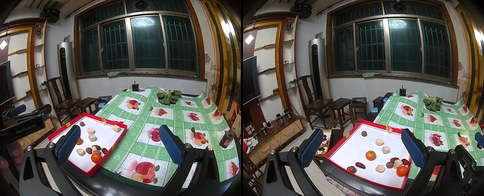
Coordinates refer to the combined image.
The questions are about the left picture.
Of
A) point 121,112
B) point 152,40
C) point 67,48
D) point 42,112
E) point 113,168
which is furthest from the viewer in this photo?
point 67,48

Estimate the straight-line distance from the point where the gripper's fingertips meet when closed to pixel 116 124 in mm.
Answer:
292

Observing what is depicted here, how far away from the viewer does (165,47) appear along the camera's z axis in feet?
3.923

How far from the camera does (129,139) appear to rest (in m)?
0.340

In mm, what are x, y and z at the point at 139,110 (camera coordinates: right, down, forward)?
(124, 67, 554)

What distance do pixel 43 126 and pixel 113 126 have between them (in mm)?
318

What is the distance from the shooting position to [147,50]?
145.3 centimetres

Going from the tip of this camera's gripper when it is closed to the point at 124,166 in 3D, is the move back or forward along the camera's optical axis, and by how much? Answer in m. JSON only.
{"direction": "forward", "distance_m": 0.100}

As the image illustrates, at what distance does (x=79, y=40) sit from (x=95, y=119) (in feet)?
7.197

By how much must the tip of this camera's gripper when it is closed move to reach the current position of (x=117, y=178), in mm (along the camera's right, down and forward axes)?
(-6, 184, 59)

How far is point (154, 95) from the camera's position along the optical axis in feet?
2.232

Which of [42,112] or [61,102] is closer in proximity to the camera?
[42,112]

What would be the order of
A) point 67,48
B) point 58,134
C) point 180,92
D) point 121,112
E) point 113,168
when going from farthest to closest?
1. point 67,48
2. point 180,92
3. point 121,112
4. point 58,134
5. point 113,168

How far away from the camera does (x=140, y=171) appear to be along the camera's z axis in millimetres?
205

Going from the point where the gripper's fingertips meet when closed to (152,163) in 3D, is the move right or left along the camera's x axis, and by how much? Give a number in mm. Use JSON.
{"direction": "right", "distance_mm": 102}

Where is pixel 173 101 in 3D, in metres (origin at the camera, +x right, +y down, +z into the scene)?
(0.388, 0.014, 0.589)

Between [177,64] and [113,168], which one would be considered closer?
[113,168]

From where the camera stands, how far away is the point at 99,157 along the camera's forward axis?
230mm

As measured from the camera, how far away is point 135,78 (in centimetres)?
154.0

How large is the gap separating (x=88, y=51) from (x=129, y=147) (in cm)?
213.6

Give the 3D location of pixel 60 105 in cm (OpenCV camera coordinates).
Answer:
(-110.9, 10.6, 148.0)

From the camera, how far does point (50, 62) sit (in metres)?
1.483

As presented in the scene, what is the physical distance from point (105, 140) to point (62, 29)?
2674mm

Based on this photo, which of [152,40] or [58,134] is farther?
[152,40]

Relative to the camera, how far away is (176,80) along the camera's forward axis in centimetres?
126.2

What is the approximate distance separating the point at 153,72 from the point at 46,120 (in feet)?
6.802

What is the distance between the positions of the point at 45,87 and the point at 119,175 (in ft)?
6.571
